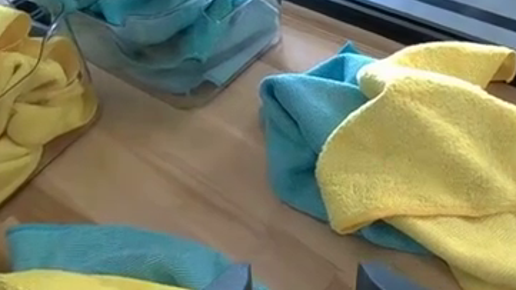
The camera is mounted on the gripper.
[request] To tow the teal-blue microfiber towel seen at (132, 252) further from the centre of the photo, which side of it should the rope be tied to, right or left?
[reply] left
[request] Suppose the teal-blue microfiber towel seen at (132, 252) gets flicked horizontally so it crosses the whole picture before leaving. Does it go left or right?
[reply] right
